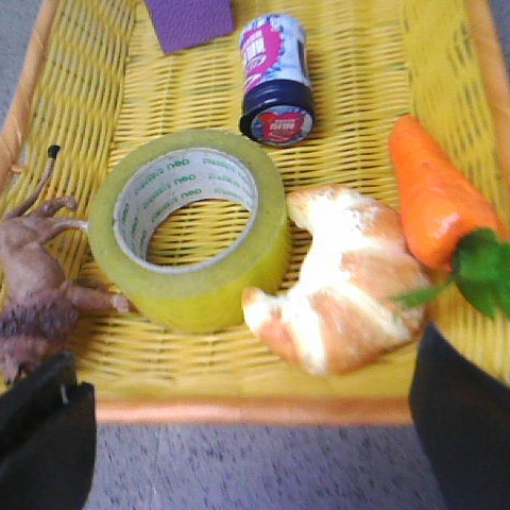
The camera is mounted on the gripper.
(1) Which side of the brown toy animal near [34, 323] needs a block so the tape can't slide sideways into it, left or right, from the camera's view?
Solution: right
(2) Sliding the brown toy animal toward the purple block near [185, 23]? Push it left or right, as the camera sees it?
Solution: right
